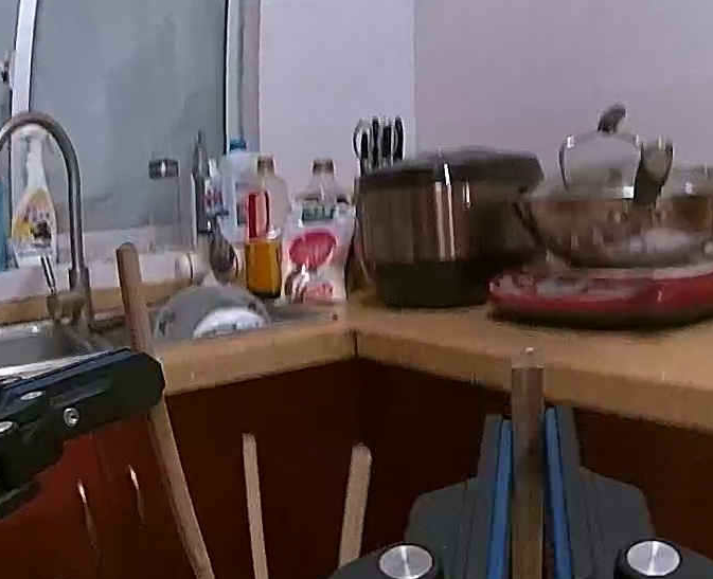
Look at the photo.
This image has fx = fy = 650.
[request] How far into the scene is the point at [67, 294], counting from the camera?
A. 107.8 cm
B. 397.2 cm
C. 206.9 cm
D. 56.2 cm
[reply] A
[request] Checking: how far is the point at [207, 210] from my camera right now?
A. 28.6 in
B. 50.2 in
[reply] B
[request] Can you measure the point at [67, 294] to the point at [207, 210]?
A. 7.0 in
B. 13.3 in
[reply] B
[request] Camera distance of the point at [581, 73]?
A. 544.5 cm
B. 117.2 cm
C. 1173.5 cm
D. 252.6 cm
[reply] B
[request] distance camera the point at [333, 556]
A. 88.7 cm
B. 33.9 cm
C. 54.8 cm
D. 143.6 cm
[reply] A
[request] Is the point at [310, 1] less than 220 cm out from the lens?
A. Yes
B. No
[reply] A
